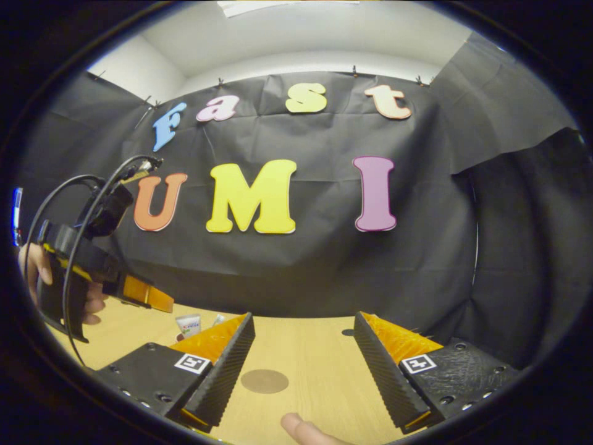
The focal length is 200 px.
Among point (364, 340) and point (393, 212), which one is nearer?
point (364, 340)

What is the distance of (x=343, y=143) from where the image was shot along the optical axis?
0.74m

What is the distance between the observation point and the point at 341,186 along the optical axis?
695mm

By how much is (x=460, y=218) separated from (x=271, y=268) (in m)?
0.80

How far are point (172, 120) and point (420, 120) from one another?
4.370ft

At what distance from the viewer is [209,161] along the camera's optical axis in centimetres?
77.4

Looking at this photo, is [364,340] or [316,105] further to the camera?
[316,105]

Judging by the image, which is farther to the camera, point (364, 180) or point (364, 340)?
point (364, 180)

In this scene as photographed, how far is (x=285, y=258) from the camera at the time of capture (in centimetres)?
69.1

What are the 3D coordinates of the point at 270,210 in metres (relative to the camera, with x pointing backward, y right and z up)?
(-0.721, -0.095, 0.050)

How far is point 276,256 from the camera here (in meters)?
0.69

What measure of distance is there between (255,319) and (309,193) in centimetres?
57.3

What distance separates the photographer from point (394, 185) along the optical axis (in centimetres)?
66.9

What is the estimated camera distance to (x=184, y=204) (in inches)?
29.24

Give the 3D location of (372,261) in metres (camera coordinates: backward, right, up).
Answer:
(-0.665, 0.276, -0.159)

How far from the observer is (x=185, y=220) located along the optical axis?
72.9 centimetres

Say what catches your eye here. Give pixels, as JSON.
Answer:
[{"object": "coaster", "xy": [264, 381]}]

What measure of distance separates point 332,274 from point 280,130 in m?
0.71
